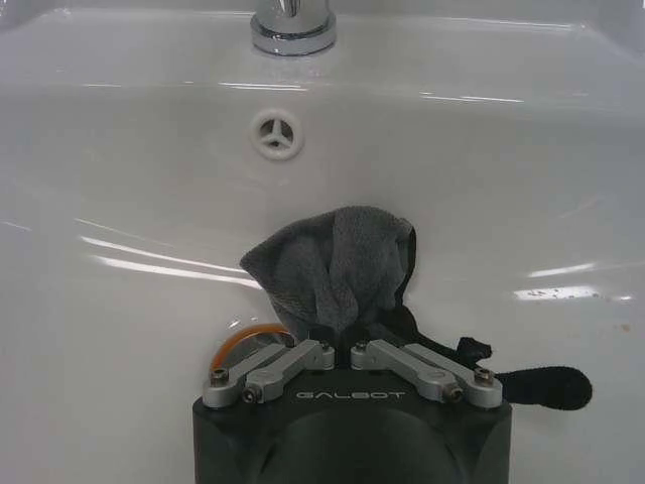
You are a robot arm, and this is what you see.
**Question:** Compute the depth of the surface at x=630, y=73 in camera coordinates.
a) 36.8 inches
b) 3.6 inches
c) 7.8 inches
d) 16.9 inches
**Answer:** c)

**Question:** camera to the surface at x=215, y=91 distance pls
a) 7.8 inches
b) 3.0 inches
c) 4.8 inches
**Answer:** a)

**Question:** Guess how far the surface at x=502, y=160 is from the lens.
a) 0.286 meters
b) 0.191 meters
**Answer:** b)

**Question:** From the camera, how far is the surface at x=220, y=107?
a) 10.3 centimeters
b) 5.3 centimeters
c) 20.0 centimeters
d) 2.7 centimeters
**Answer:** c)

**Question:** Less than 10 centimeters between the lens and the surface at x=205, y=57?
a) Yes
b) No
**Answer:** b)

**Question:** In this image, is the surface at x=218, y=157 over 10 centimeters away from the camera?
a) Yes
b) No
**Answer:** a)

